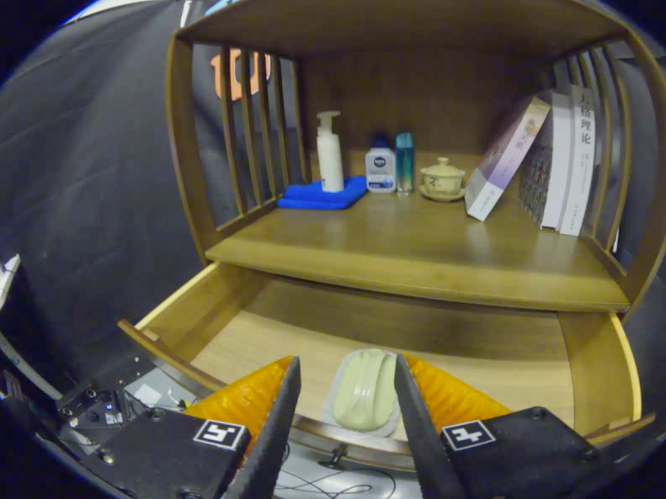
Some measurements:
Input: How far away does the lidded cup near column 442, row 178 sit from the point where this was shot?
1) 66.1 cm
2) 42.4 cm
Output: 2
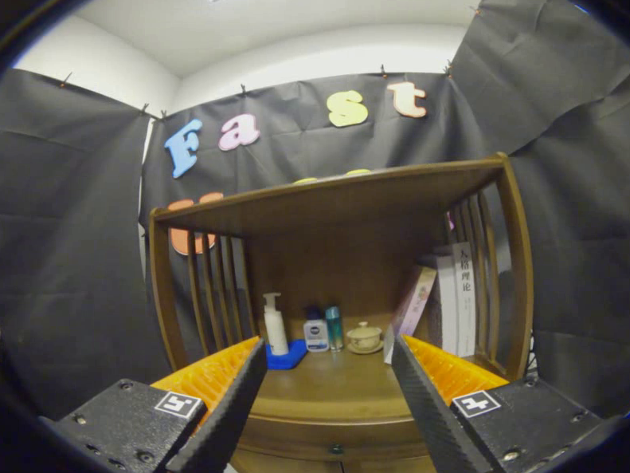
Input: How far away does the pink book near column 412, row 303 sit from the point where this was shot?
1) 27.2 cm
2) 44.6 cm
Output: 2
